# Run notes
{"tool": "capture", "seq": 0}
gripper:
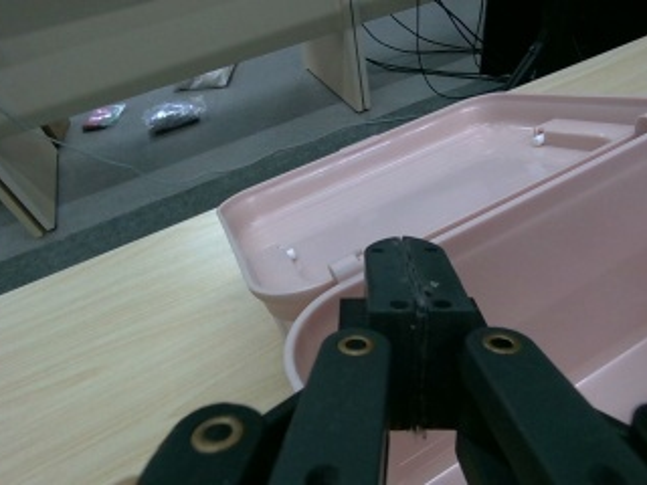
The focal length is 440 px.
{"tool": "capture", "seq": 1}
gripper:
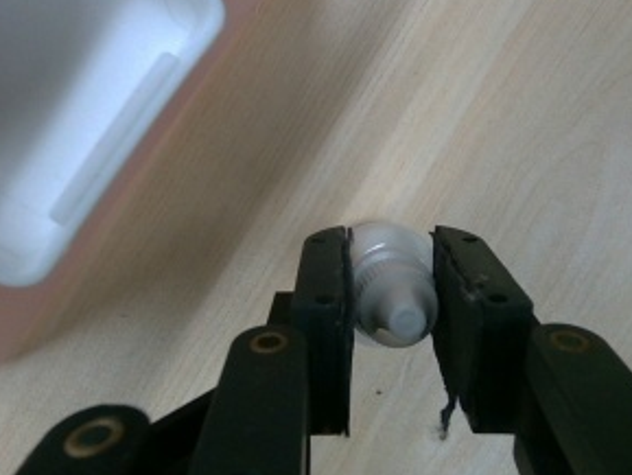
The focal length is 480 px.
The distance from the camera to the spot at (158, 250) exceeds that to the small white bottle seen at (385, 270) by 0.08 m.
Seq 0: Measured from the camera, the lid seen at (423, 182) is 0.34 m away.
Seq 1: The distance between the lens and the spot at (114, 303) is 0.17 m.
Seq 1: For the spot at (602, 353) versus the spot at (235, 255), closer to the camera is the spot at (602, 353).
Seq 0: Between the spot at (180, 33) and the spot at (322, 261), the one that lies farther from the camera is the spot at (180, 33).
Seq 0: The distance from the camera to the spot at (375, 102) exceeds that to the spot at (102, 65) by 0.45 m.
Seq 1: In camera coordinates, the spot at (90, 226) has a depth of 0.16 m.
